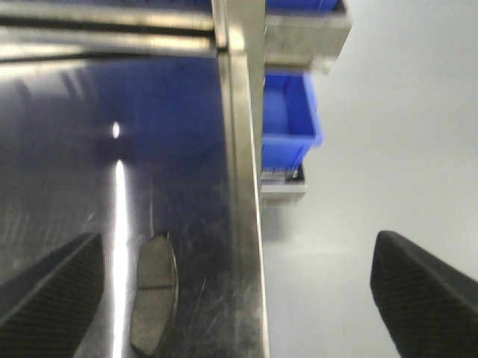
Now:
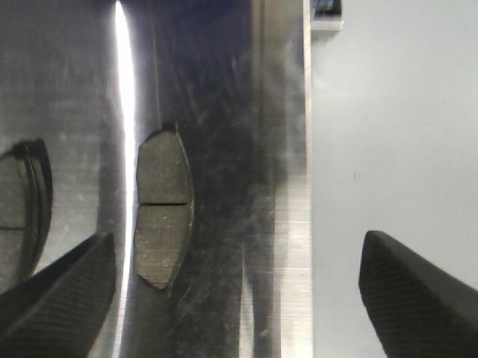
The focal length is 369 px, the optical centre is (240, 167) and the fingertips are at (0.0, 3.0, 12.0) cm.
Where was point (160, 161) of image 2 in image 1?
[155, 256]
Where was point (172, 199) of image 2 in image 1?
[162, 282]
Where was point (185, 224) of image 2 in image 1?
[171, 302]
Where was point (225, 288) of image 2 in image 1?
[201, 357]
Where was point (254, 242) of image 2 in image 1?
[223, 316]
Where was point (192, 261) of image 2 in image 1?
[175, 336]
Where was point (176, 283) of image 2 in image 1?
[162, 353]
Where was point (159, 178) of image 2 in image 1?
[153, 268]
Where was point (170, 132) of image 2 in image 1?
[163, 237]
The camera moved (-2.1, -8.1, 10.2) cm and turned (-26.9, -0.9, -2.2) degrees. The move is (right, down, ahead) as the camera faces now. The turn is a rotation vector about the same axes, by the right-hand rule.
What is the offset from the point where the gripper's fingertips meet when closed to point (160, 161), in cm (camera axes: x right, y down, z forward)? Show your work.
In image 1: (155, 256)
Lens distortion: small
Without the rotation = (155, 256) rotated by (26.9, 0.9, 2.2) degrees = (161, 76)
Parallax in y = 76 - 161 = -85 px
Pixels from centre = 76 - 167 = -91 px
Depth = (focal length * move down - pixels from centre * move ahead) / parallax = (369 * (-8.1) - (-91) * 10.2) / (-85) = (-2988.9 - (-928.2)) / (-85) = -2060.7 / (-85) = 24.2 cm
Right of the camera = (x - centre x) * depth / focal length = (160 - 240) * 24.2 / 369 = -5.2 cm
Down from the camera = (y - centre y) * depth / focal length = (161 - 167) * 24.2 / 369 = -0.4 cm
From the fingertips = (right, down, depth) - fingertips = (-5.2, -0.4, 24.2) - (0.0, 3.0, 12.0) = (-5.2, -3.4, 12.2) cm
Between the fingers? no
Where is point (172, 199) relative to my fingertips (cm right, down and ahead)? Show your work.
In image 1: (162, 282)
Lens distortion: small
Without the rotation = (162, 282) rotated by (26.9, 0.9, 2.2) degrees = (169, 102)
Parallax in y = 102 - 199 = -97 px
Pixels from centre = 102 - 167 = -65 px
Depth = (focal length * move down - pixels from centre * move ahead) / parallax = (369 * (-8.1) - (-65) * 10.2) / (-97) = (-2988.9 - (-663)) / (-97) = -2325.9 / (-97) = 24.0 cm
Right of the camera = (x - centre x) * depth / focal length = (172 - 240) * 24.0 / 369 = -4.4 cm
Down from the camera = (y - centre y) * depth / focal length = (199 - 167) * 24.0 / 369 = 2.1 cm
From the fingertips = (right, down, depth) - fingertips = (-4.4, 2.1, 24.0) - (0.0, 3.0, 12.0) = (-4.4, -0.9, 12.0) cm
Between the fingers? no
